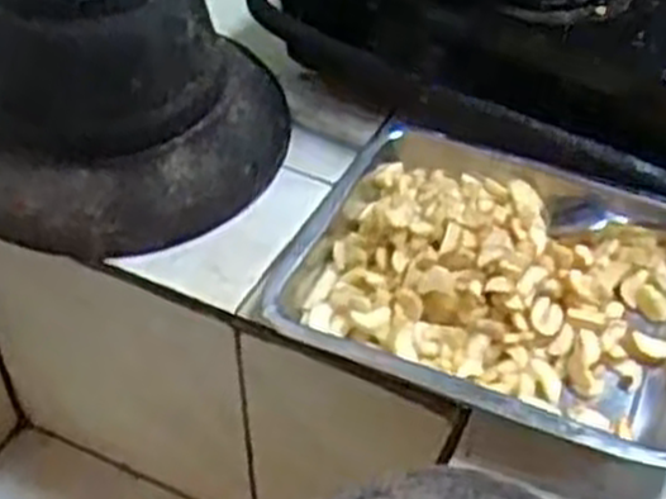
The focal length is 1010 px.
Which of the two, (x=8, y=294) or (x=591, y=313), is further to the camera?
(x=8, y=294)

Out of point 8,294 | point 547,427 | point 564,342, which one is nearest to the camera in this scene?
point 547,427

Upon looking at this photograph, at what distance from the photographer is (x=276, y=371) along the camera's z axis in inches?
26.50

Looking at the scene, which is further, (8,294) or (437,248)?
(8,294)

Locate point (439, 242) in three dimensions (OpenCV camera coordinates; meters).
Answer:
(0.068, -0.004, 0.637)

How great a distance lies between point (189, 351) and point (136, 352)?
0.053 metres

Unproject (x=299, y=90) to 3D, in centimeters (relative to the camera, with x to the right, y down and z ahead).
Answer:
(-2.7, -12.9, 81.9)

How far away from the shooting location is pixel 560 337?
62.6 centimetres

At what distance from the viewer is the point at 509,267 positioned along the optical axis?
0.615 metres

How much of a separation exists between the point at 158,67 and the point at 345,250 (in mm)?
170

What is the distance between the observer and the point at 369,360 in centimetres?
59.9

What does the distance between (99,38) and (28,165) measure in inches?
3.89

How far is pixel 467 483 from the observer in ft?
1.737

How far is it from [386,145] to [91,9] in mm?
223

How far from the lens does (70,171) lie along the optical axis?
67.6cm

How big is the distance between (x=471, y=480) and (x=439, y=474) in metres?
0.017

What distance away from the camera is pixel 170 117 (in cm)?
69.0

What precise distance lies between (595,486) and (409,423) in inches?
5.07

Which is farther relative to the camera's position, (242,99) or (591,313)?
(242,99)

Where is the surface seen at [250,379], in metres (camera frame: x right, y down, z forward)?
(-0.055, 0.087, 0.705)

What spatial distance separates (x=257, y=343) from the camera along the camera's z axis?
674mm

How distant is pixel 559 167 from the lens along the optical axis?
0.713 metres

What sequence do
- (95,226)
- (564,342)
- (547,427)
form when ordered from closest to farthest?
(547,427)
(564,342)
(95,226)
